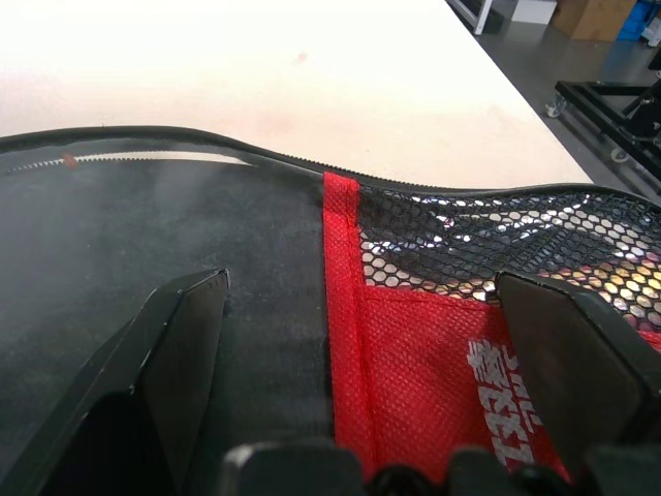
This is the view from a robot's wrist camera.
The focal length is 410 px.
how far is it the surface at (287, 42) to the surface at (355, 30)
about 2.4 in

From this vantage point, how far off is the surface at (81, 191)?
about 5.0 in

Figure out the depth difference between the surface at (405, 83) and the closer surface at (302, 433)
about 6.9 in

Report the depth value at the surface at (407, 392).
about 3.7 in

